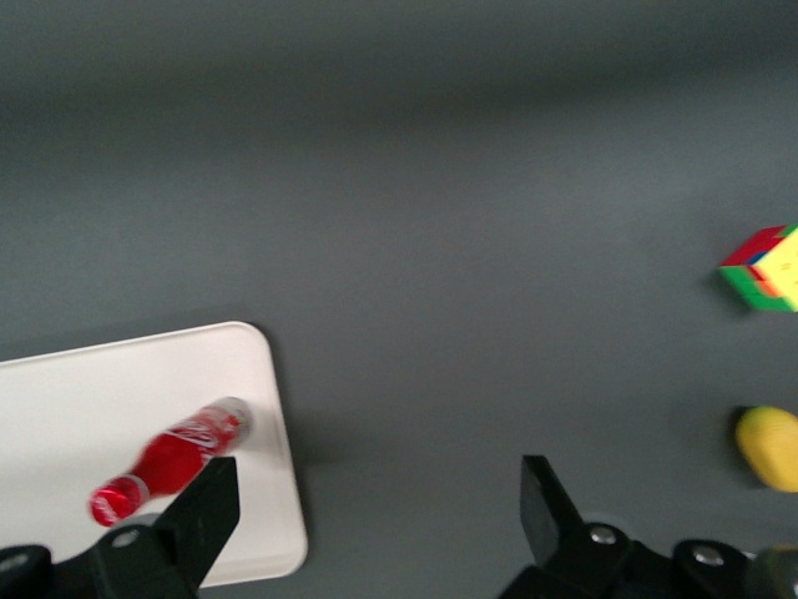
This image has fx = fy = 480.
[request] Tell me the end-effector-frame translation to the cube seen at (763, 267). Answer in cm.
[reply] It's 31.8cm to the right, 4.8cm up and 26.6cm forward in the gripper's frame.
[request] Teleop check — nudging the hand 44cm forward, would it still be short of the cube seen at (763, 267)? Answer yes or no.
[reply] no
